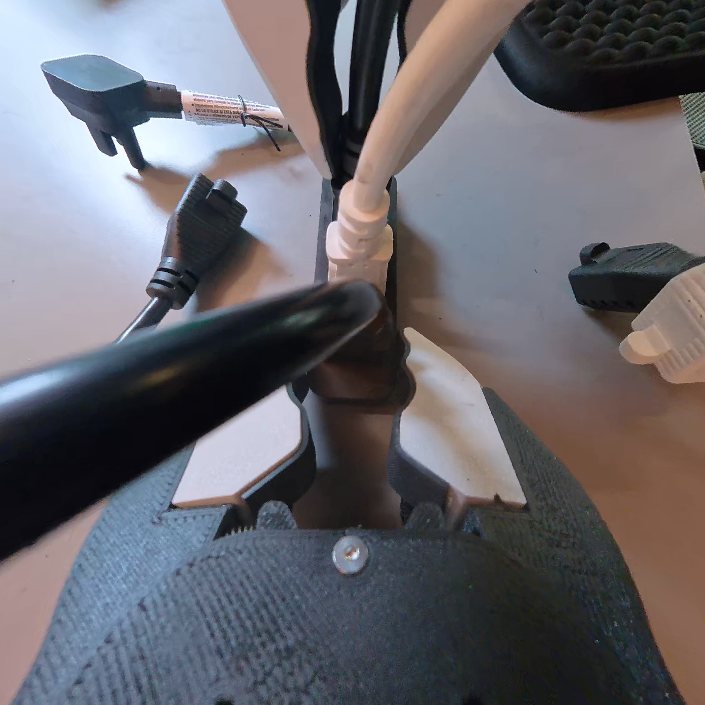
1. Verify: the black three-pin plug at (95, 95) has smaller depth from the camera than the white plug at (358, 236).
Nope.
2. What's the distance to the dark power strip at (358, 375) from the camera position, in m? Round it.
It's roughly 0.12 m from the lens.
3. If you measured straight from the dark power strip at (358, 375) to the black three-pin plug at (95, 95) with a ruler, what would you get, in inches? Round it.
They're about 7 in apart.
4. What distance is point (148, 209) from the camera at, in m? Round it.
0.17 m from the camera.
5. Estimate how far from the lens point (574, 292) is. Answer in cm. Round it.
About 16 cm.
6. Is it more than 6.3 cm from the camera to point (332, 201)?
Yep.
